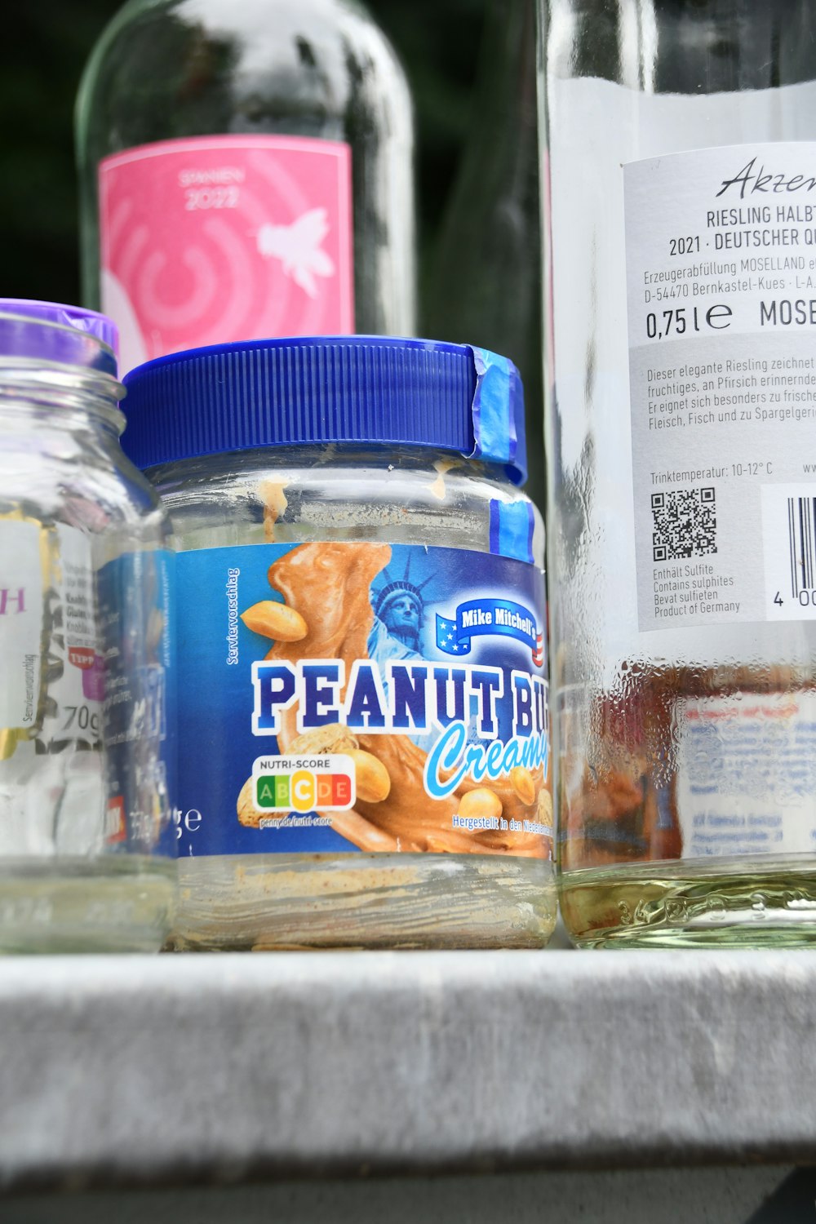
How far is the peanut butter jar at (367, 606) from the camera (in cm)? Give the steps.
Endpoints: (340, 336), (340, 949)
True size ~ 10.5 cm
Size in pixels = 949 - 336 = 613 px
Focal length ~ 3100 px
Distance from the camera = focal length * true size / size in pixels = 3100 * 10.5 / 613 = 53.1 cm
